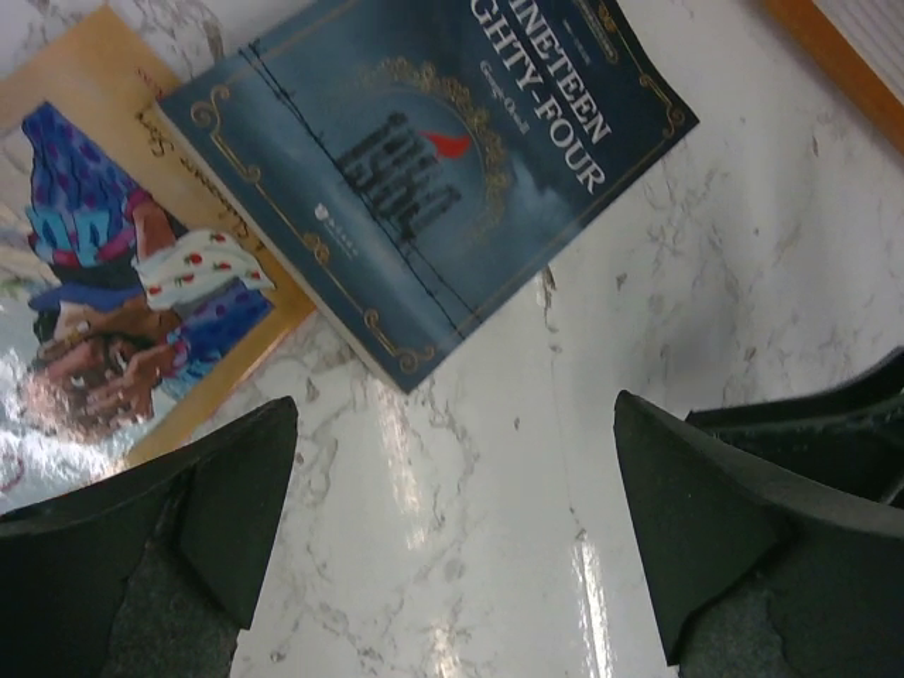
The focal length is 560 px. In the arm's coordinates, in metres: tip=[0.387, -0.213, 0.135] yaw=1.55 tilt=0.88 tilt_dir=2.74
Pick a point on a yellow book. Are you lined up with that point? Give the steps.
Yellow book: pixel (146, 300)
Going straight down, the gripper lands at: (349, 362)
Offset right in the picture ≈ -0.082 m
Offset up in the picture ≈ 0.029 m
Picture right, in the arm's axes = (cos(yaw), sin(yaw)) = (cos(1.55), sin(1.55)) = (0.021, 1.000)
Picture up, in the arm's axes = (-sin(yaw), cos(yaw)) = (-1.000, 0.021)
Move = offset right × picture right + offset up × picture up = -0.082 × (0.021, 1.000) + 0.029 × (-1.000, 0.021) = (-0.031, -0.081) m
New position = tip + move = (0.387, -0.213) + (-0.031, -0.081) = (0.356, -0.294) m
Length of the move = √((-0.031)² + (-0.081)²) = 0.087 m
Lined up (within 0.02 m)? 0.087 ≥ 0.02, so no
